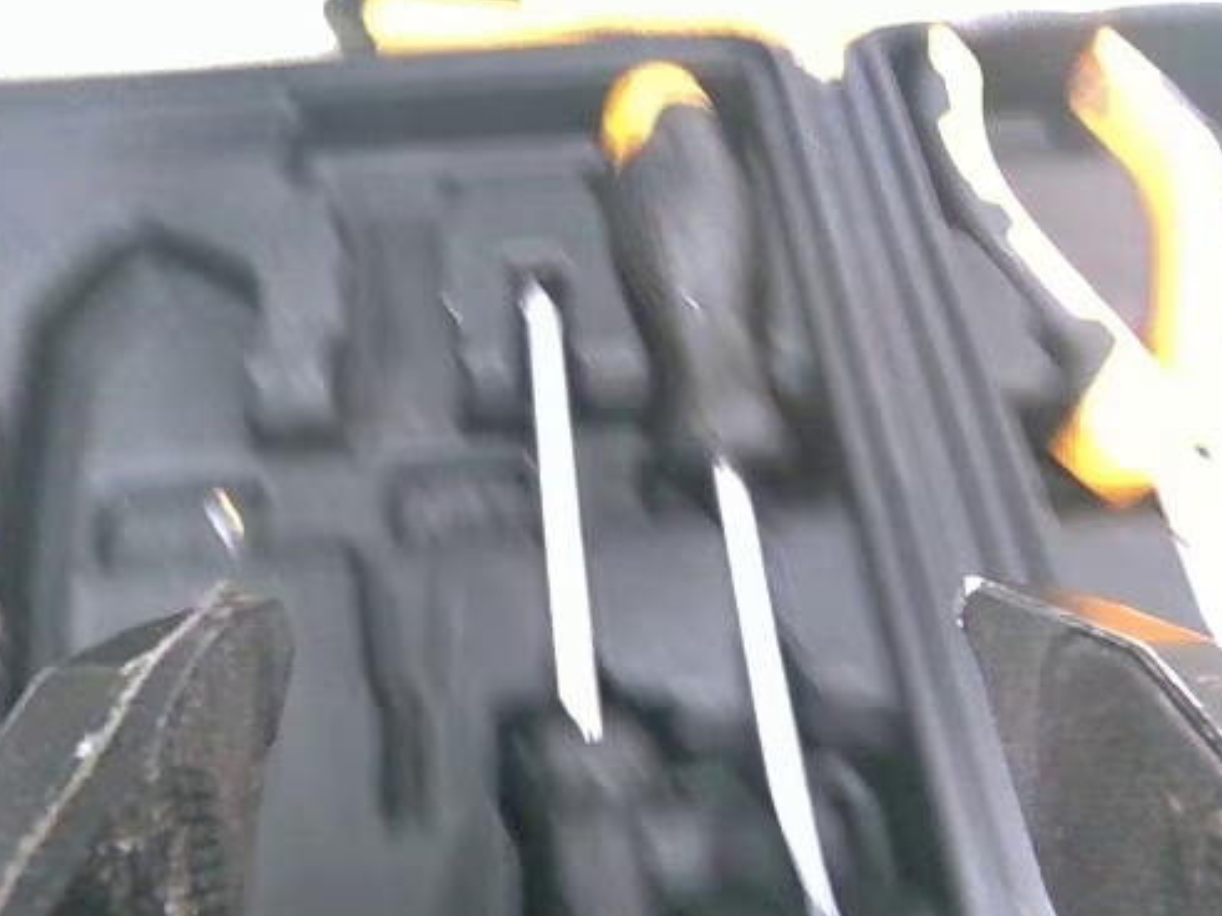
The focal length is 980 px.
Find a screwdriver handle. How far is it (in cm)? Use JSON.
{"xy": [680, 210], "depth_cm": 16.7}
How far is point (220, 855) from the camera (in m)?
0.077
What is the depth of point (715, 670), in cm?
13.9
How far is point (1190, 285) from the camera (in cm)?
16.0
